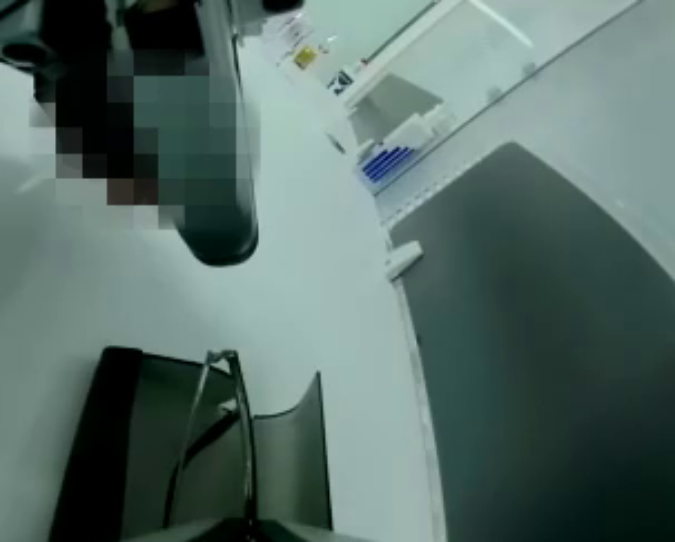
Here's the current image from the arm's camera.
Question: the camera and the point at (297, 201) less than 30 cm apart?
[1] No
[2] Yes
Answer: [1]

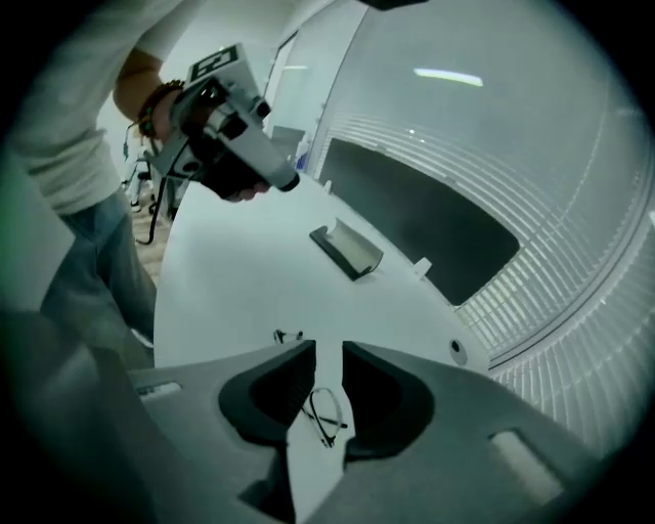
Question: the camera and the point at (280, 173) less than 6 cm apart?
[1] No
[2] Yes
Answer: [1]

